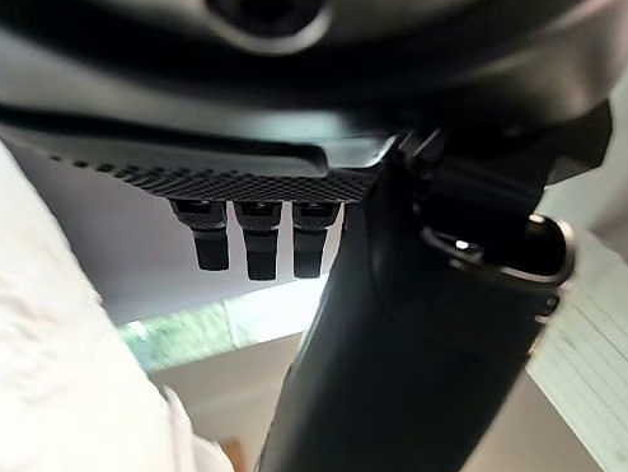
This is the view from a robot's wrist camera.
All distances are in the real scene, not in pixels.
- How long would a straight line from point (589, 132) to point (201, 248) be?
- 14.6 cm
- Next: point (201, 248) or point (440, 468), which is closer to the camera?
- point (440, 468)
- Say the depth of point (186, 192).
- 9.3 cm
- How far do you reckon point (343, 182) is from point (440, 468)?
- 5.6 cm
